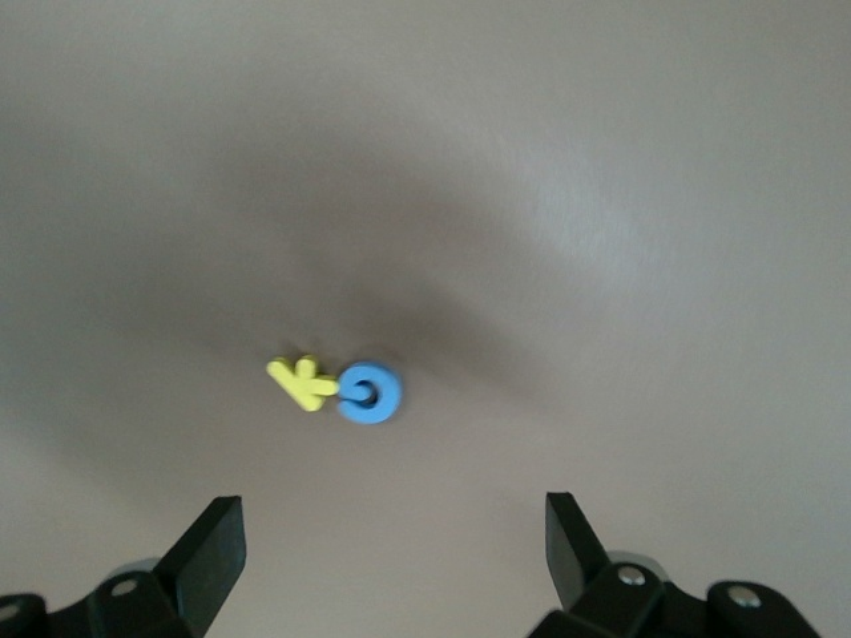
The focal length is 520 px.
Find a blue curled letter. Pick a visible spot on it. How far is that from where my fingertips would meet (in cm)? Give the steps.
Where the fingertips would meet: pixel (394, 508), depth ≈ 16.4 cm
Blue curled letter: pixel (370, 386), depth ≈ 26.7 cm
Forward = object depth − fingertip depth = 26.7 − 16.4 = 10.3 cm
Right of the fingertips ≈ -1.9 cm
Down from the fingertips ≈ -2.6 cm
Distance = √(forward² + right² + down²) = √(10.3² + (-1.9)² + (-2.6)²) = 10.8 cm
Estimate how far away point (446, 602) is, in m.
0.294
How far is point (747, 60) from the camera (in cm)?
22.1
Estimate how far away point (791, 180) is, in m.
0.229
